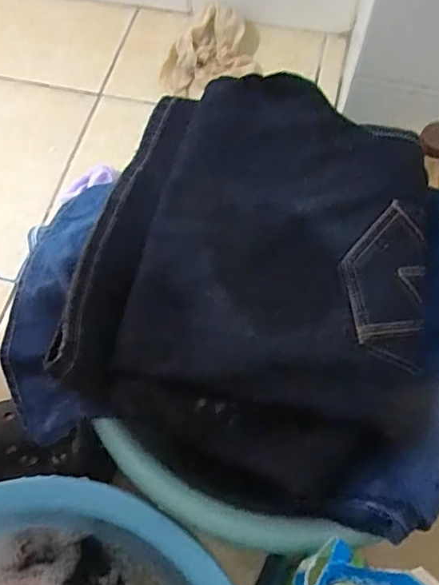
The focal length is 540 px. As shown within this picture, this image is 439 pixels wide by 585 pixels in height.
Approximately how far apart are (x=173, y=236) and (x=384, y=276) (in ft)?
0.590

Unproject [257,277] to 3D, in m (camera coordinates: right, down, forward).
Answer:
(0.032, -0.013, 0.453)

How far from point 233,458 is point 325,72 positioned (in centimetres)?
59.8

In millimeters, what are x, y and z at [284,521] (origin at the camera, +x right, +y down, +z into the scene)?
(50, 177, 438)

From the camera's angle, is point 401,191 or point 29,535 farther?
point 29,535

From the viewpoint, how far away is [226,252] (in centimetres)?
45.9

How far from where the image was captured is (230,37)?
77.3 cm

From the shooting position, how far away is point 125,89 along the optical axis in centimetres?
80.5

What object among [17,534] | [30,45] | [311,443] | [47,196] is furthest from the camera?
[30,45]

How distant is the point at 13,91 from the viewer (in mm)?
825

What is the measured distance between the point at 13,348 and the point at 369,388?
298 mm

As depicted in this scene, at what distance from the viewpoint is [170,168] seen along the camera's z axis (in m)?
0.491

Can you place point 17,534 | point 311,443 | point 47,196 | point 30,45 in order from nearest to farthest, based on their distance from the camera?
point 311,443
point 17,534
point 47,196
point 30,45

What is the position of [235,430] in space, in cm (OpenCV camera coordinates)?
(1.3, 10.9, 44.3)

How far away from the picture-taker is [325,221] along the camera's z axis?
0.444m

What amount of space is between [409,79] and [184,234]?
276 millimetres

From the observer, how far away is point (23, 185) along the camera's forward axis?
0.729 metres

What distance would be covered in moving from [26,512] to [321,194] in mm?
364

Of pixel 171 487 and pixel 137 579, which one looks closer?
pixel 171 487

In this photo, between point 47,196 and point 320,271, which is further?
point 47,196

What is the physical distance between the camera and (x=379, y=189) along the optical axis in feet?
1.443

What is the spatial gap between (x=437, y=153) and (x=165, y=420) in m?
0.364

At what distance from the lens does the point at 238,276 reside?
0.455 meters
